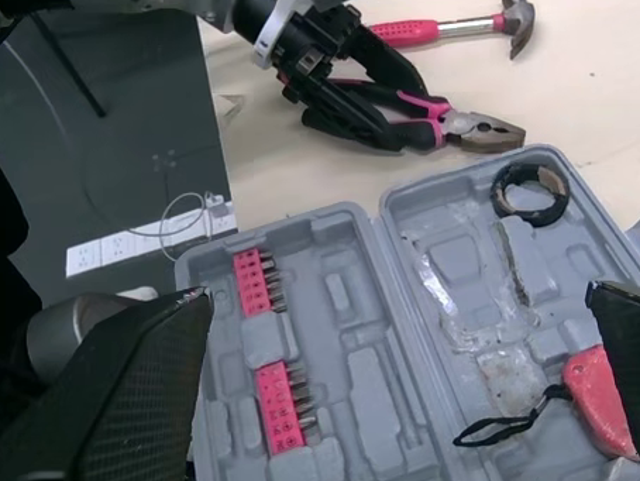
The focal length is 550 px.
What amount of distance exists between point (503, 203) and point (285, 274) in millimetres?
137

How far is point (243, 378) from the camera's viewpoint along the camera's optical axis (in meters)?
0.293

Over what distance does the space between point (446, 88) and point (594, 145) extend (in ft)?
0.377

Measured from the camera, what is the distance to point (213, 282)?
0.336 metres

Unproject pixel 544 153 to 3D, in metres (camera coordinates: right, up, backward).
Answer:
(0.139, 0.054, -0.336)

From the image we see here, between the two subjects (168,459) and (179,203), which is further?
(179,203)

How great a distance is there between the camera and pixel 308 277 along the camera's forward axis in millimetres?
327

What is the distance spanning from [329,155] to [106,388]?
33.7cm

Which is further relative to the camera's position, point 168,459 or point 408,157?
point 408,157

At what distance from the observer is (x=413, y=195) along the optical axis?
0.343m

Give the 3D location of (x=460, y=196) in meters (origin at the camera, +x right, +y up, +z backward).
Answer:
(0.088, 0.027, -0.342)

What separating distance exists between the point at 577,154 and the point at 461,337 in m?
0.156

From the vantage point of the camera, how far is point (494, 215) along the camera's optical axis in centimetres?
33.0

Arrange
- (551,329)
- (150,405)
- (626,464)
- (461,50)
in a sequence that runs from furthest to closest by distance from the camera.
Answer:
(461,50) > (551,329) > (626,464) > (150,405)

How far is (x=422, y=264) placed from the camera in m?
0.320

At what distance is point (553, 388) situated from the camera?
261mm

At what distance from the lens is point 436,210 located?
1.113ft

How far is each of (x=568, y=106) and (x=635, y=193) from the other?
86 mm

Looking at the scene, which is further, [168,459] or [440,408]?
[440,408]

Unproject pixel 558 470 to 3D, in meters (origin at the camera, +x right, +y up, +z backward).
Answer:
(0.108, -0.104, -0.242)

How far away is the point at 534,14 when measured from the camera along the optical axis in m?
0.444

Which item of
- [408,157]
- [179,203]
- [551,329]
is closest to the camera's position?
[551,329]

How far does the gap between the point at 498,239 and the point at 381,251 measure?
0.227 feet
